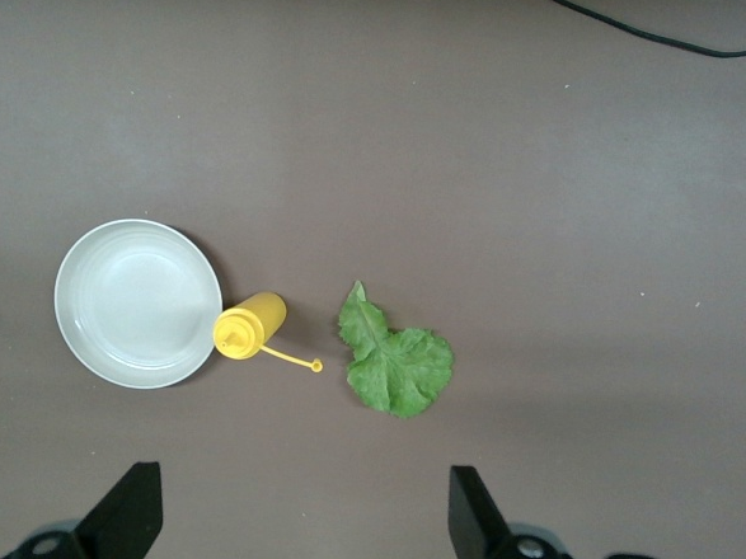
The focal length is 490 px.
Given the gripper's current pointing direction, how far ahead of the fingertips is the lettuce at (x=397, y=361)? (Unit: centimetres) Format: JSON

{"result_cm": 40.4}

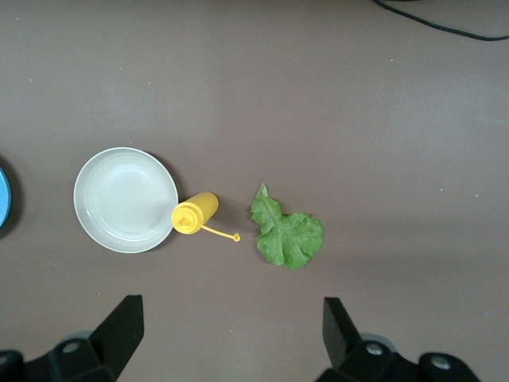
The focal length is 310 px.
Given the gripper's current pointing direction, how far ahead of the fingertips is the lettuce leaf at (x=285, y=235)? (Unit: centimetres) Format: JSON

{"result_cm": 40.1}

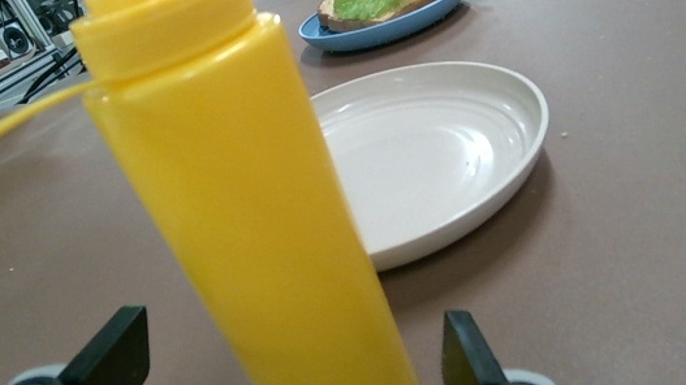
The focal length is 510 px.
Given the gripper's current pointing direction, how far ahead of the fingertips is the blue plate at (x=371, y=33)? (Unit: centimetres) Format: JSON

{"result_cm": 35.0}

